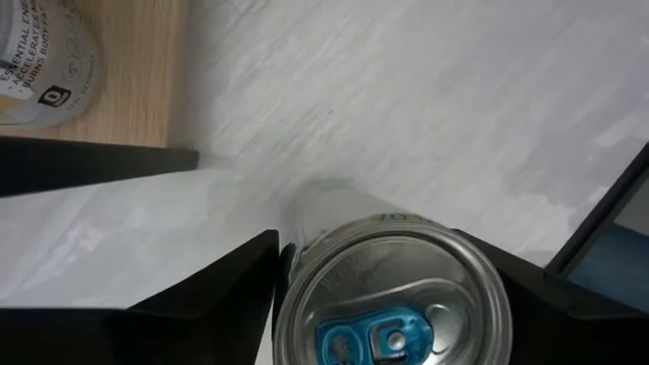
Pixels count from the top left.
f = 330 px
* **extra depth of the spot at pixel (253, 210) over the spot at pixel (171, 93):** 5.3 cm.
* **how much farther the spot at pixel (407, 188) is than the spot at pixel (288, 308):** 13.2 cm.
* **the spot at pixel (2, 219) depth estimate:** 17.9 cm.
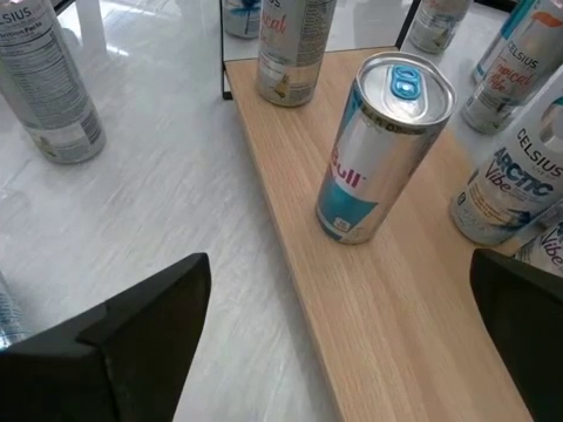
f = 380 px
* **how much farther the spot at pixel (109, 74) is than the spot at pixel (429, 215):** 10.3 cm.
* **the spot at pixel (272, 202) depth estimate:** 30.4 cm.
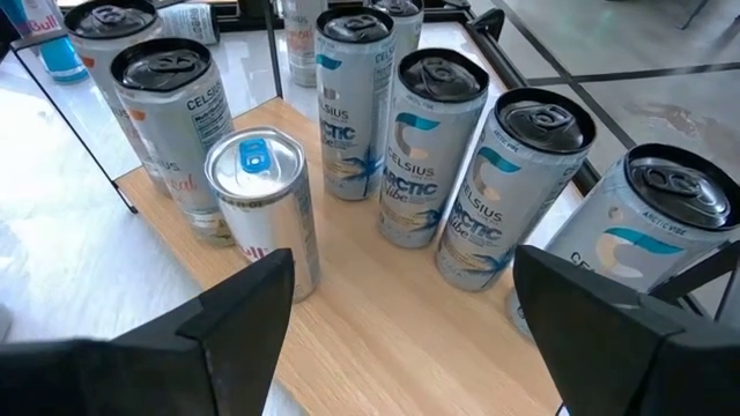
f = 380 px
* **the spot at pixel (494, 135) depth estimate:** 19.6 cm.
